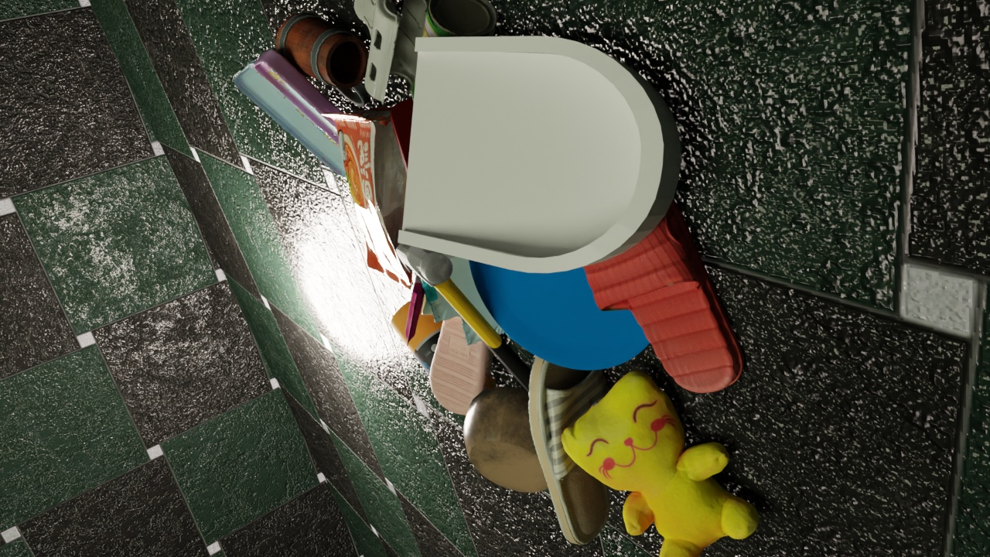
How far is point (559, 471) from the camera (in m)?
0.805
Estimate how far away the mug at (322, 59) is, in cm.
94.5
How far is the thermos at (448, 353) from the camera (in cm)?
110.6
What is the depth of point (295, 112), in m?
0.992
